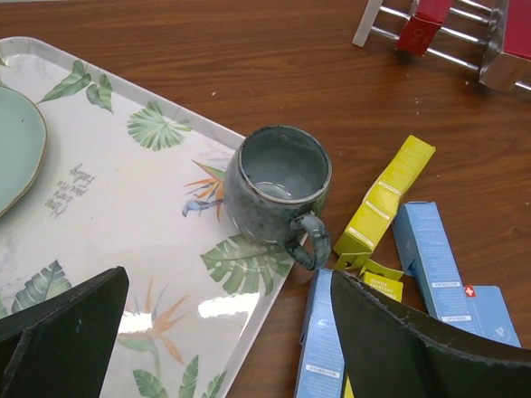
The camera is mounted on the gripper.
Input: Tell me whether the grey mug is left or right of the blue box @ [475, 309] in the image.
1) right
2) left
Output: 2) left
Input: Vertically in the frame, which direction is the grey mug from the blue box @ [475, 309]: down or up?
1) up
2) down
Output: 1) up
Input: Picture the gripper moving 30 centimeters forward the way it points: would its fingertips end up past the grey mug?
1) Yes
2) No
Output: 1) Yes
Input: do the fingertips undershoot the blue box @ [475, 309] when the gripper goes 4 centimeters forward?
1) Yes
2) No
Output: 1) Yes
